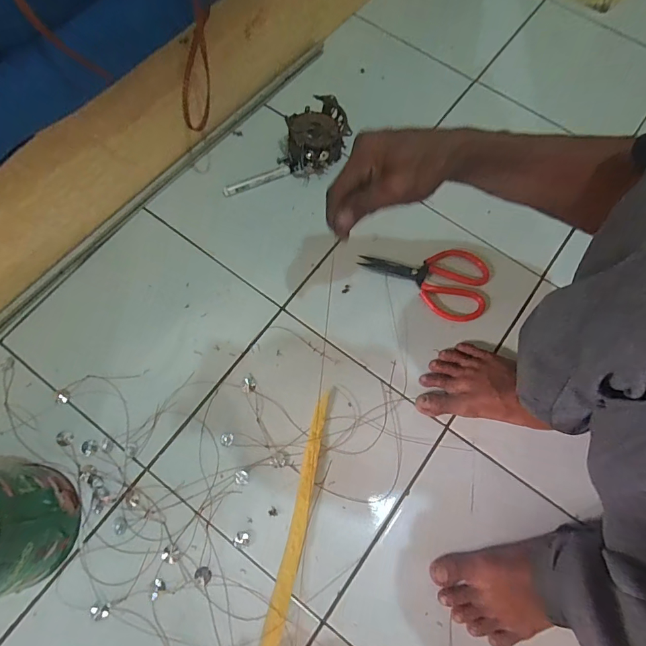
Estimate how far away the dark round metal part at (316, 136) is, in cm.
68.0
